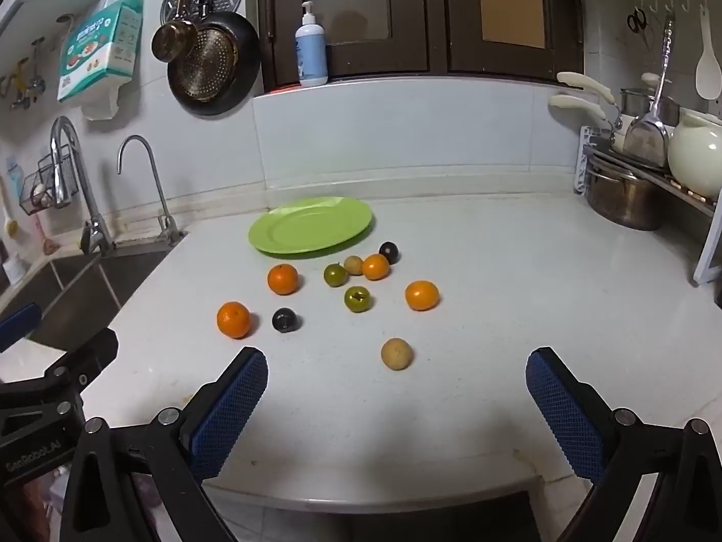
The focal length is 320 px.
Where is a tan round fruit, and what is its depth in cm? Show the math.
Location: (396, 354)
Edge pixels: (385, 342), (409, 366)
Span in pixels = sqrt((409 - 385)**2 + (366 - 342)**2) = 34 px
Real span ~ 3.0 cm
Depth = focal length * real span / span in pixels = 320 * 3.0 / 34 = 28.2 cm
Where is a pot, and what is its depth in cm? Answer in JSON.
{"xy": [622, 203], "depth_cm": 48.9}
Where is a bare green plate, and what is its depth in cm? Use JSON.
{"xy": [311, 225], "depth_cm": 54.2}
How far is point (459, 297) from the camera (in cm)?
36.1
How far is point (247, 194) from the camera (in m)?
0.62
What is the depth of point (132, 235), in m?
0.60
